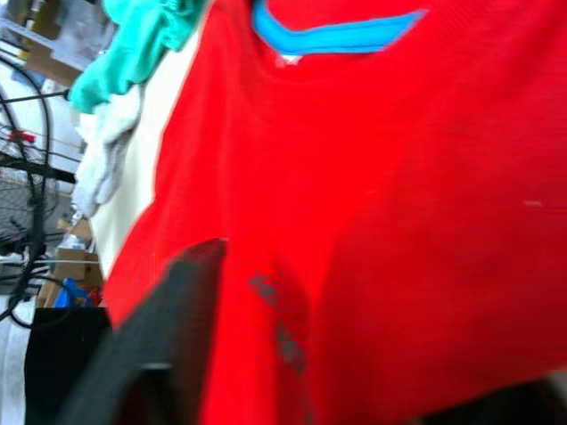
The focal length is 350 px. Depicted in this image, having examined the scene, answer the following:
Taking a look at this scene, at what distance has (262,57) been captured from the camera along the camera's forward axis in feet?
0.589

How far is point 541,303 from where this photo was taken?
89 mm

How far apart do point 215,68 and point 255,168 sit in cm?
10.0

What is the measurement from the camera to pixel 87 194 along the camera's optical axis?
0.416m

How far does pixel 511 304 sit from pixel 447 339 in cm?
1.9

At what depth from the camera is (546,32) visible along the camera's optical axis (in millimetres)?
101

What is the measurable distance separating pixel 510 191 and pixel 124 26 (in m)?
0.382

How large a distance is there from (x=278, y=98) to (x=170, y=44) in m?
0.222

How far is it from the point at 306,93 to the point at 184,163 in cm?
10.9

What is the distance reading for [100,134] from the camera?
0.403 m

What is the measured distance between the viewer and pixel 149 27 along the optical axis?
33.1cm

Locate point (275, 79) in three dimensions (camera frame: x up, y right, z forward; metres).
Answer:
(0.065, -0.004, 0.170)

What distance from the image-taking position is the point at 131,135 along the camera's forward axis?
39.4 centimetres

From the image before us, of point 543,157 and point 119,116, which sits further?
point 119,116

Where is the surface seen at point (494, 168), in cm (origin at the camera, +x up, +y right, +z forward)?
(1.3, 6.4, 10.4)

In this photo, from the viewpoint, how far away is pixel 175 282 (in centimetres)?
7.5

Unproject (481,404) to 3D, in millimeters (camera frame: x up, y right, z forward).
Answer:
(-41, 42, 73)

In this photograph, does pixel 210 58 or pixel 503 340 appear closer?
pixel 503 340

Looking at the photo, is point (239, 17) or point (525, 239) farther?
point (239, 17)

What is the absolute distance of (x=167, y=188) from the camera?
0.250m

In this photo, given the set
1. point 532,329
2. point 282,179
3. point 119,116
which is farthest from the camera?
point 119,116

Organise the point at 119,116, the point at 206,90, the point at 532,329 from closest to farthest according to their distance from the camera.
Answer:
the point at 532,329, the point at 206,90, the point at 119,116
